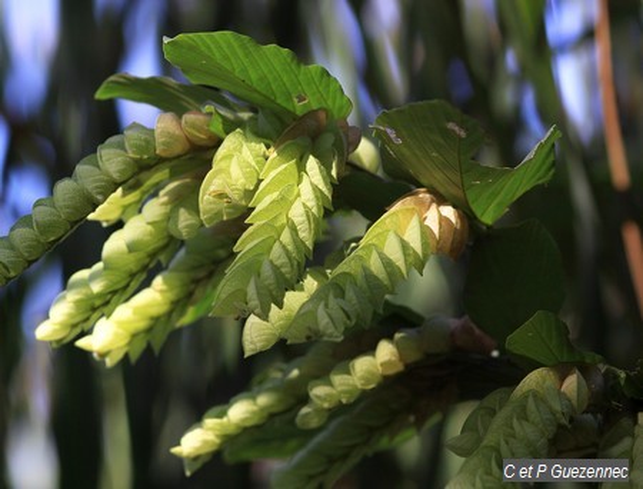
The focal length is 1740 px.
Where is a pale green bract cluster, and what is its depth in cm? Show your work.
Position in the image: (373, 369)
Opposite edges: (296, 418), (449, 325)
Size in the image = √((449 − 296)² + (418 − 325)²) = 179 px
Real size ≈ 7.8 cm
Depth = focal length × real size / size in the image = 1740 × 7.8 / 179 = 75.8 cm
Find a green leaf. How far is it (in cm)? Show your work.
Position in the image: (257, 73)
Opposite edges: (165, 43), (350, 105)
Size in the image = √((350 − 165)² + (105 − 43)²) = 195 px
Real size ≈ 8.1 cm
Depth = focal length × real size / size in the image = 1740 × 8.1 / 195 = 72.3 cm
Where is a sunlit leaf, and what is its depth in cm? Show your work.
Position in the image: (453, 155)
Opposite edges: (376, 123), (545, 182)
Size in the image = √((545 − 376)² + (182 − 123)²) = 179 px
Real size ≈ 7.3 cm
Depth = focal length × real size / size in the image = 1740 × 7.3 / 179 = 71.0 cm
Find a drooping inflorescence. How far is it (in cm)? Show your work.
Position in the image: (365, 273)
Opposite edges: (247, 351), (459, 210)
Size in the image = √((459 − 247)² + (351 − 210)²) = 255 px
Real size ≈ 9.5 cm
Depth = focal length × real size / size in the image = 1740 × 9.5 / 255 = 64.8 cm
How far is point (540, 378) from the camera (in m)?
0.684
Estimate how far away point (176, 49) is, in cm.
70.9
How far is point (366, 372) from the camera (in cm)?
75.2
